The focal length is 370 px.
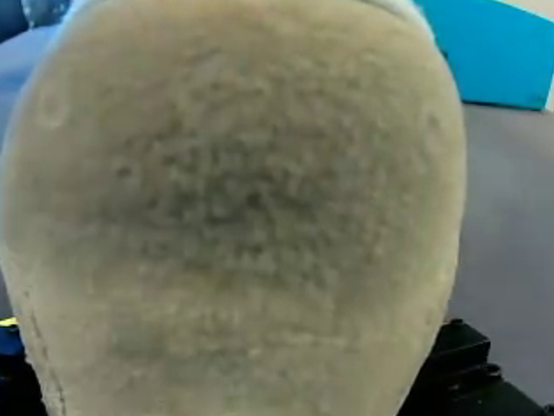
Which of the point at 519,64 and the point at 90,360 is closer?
the point at 90,360

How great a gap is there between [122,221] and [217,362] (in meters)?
0.023

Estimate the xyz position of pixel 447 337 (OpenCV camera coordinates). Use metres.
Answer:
(0.041, 0.031, 0.078)

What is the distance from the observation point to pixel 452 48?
1.230 feet

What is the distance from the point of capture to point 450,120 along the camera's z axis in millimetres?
53

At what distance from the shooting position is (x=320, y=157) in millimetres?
47

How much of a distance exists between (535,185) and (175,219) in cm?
31.9

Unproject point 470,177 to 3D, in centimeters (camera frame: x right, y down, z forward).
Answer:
(15.1, -2.0, 26.1)

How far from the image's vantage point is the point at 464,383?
0.068m

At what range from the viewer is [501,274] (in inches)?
6.88

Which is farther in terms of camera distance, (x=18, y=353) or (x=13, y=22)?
(x=13, y=22)

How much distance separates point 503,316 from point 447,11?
34.2 centimetres

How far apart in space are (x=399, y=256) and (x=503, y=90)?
50.4cm

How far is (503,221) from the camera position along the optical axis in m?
0.215

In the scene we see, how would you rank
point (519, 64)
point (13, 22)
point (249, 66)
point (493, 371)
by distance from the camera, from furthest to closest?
point (13, 22) > point (519, 64) > point (493, 371) > point (249, 66)

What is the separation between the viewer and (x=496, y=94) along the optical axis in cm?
42.7

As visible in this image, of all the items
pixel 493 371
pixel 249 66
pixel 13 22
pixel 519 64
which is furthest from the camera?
pixel 13 22

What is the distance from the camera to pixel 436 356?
0.232 feet

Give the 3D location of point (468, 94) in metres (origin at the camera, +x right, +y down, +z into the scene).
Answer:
(0.251, -0.136, 0.417)

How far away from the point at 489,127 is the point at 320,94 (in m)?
0.396

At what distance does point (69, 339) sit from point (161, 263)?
0.021m

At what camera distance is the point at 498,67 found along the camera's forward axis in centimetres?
40.2
